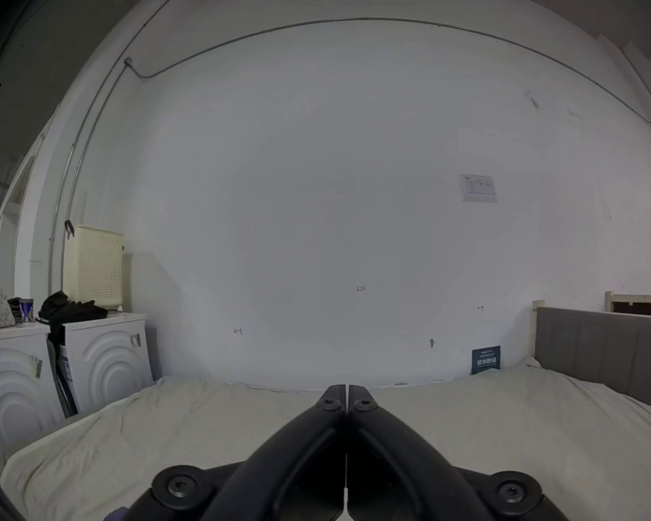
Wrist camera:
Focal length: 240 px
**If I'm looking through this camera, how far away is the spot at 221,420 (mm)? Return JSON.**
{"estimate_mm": 677}

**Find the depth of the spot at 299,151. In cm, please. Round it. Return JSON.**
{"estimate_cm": 125}

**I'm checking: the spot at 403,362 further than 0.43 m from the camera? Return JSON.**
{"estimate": true}

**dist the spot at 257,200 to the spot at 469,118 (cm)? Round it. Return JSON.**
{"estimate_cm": 134}

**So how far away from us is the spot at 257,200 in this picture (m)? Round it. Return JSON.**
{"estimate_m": 1.24}

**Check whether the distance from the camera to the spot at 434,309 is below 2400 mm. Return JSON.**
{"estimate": true}

